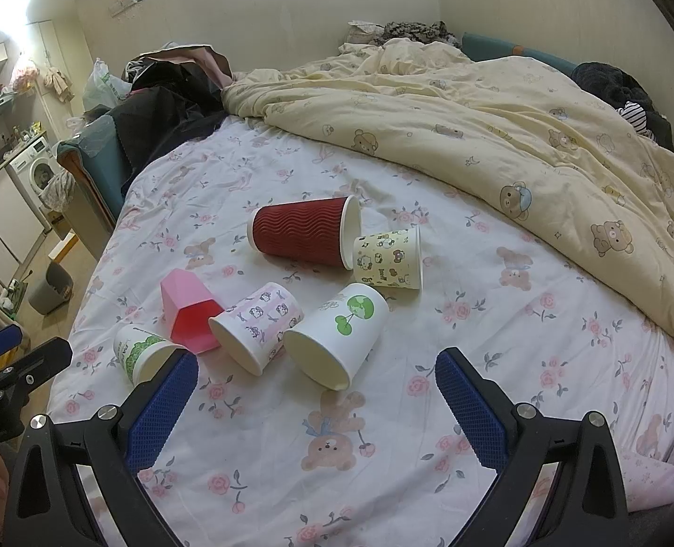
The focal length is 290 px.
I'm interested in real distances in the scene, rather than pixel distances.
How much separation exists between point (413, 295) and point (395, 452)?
166 millimetres

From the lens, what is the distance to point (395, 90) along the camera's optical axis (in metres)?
0.64

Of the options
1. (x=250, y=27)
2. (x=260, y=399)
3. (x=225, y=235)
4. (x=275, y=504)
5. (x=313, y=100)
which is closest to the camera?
(x=275, y=504)

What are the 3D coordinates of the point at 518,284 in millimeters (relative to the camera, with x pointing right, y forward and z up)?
(208, 285, -13)

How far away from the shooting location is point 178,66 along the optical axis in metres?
0.79

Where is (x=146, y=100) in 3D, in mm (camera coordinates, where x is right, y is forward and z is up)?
(-571, 624, 533)

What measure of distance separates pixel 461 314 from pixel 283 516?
252mm

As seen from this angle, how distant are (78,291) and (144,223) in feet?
3.75

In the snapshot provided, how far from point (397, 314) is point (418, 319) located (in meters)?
0.02

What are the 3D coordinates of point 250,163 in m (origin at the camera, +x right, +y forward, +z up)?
(-0.175, 0.548, 0.227)

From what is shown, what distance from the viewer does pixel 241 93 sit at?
77.6 cm

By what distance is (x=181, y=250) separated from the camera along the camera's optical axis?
396 mm

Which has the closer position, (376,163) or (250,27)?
(376,163)

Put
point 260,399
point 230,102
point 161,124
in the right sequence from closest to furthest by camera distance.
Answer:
point 260,399 < point 161,124 < point 230,102

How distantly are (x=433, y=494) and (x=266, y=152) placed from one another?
63.6 centimetres

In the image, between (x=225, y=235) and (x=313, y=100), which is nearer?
(x=225, y=235)

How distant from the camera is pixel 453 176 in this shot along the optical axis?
1.290 ft

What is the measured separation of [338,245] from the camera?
0.30 metres

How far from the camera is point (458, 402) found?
0.09m

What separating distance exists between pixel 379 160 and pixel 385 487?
19.09 inches

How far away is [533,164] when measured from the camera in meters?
0.34

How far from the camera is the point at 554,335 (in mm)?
233
